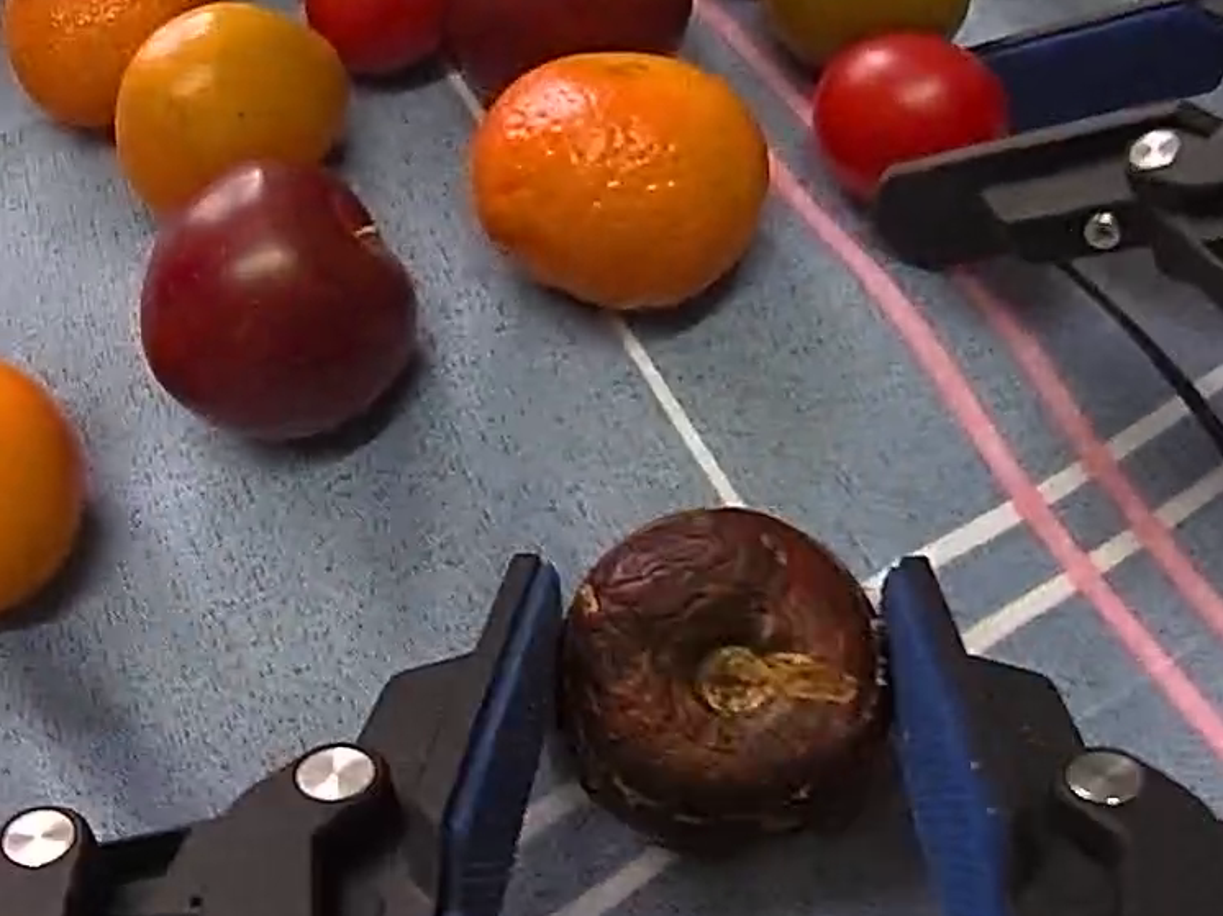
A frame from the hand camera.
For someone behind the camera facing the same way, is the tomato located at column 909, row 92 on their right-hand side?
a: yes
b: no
a
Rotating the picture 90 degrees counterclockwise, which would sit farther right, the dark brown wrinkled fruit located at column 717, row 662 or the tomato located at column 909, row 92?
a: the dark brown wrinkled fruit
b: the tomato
a
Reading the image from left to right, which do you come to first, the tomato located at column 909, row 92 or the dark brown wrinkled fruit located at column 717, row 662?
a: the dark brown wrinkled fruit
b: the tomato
a
